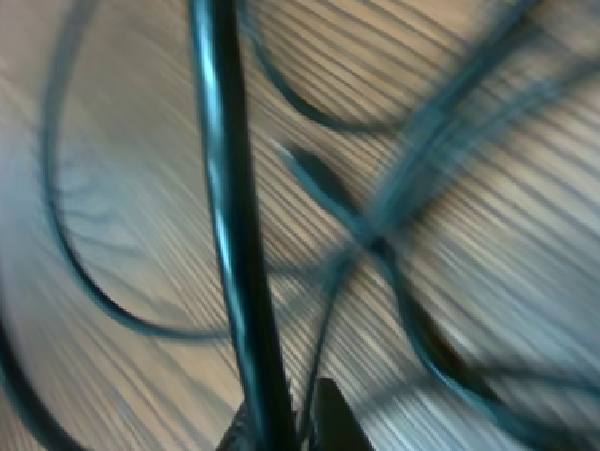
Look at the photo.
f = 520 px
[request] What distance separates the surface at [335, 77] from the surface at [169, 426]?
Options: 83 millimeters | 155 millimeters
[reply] 155 millimeters
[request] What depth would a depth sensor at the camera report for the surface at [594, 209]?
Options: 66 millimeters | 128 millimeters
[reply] 128 millimeters
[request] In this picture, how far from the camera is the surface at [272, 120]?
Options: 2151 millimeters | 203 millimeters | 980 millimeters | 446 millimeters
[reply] 203 millimeters
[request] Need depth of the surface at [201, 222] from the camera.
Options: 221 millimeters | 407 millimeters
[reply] 221 millimeters
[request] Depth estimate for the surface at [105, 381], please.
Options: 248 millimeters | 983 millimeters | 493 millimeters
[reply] 248 millimeters
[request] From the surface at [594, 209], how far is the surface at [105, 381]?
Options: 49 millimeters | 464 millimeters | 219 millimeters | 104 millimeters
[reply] 219 millimeters
